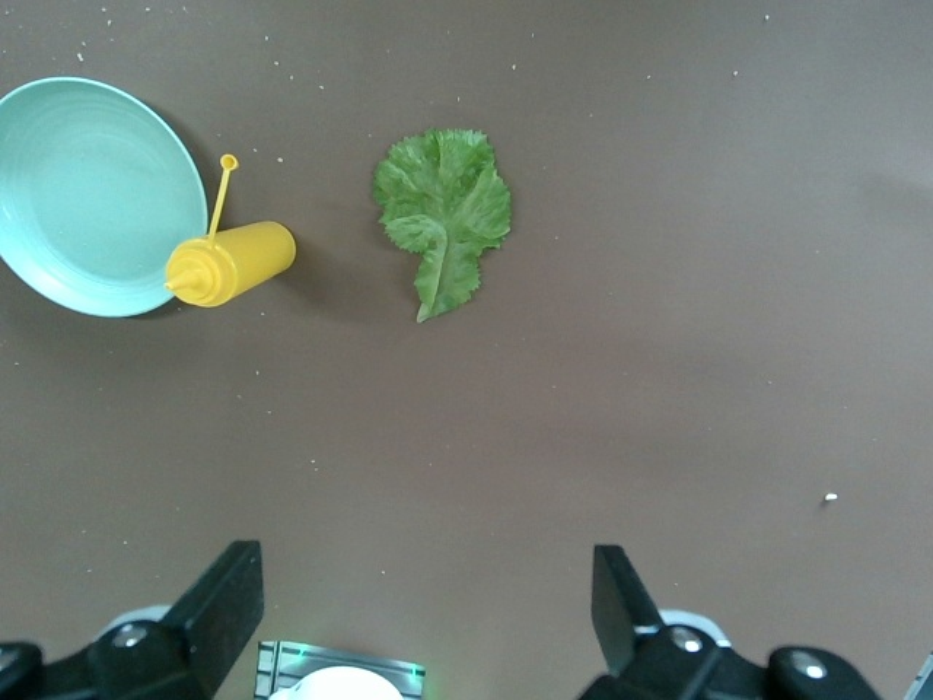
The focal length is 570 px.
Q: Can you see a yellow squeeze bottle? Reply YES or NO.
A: YES.
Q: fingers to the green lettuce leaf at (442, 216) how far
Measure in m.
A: 0.379
